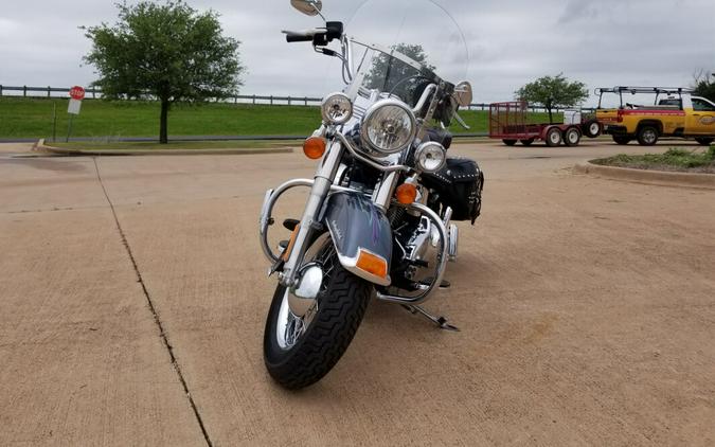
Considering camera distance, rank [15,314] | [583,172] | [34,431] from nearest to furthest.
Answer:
[34,431], [15,314], [583,172]

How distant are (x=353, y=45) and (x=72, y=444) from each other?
2376 millimetres

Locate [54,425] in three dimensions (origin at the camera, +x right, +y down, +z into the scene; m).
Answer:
(-1.19, 0.79, 2.52)

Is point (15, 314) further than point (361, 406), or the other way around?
point (15, 314)

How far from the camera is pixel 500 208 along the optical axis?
23.9ft

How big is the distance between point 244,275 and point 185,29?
19.1m

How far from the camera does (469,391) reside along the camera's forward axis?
2.87 m

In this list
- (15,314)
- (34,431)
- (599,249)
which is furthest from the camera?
(599,249)

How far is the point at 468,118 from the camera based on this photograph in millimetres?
40812

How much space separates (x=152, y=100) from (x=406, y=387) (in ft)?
72.9

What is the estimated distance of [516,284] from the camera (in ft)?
14.5

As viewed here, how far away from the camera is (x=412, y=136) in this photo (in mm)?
2992

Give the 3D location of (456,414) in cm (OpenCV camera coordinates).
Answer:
(41, 79, 266)

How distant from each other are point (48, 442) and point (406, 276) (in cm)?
180

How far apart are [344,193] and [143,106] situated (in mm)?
40895

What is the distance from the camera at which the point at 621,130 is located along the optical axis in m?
21.0

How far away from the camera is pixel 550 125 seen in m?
20.7

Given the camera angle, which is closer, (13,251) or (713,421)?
(713,421)

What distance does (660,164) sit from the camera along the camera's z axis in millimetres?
9820

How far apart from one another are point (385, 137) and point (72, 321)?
2.09 m

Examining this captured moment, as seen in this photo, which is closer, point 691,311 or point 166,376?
point 166,376

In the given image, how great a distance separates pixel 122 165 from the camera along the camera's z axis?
528 inches

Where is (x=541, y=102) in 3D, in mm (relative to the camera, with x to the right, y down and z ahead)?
(11266, -7414, 39219)
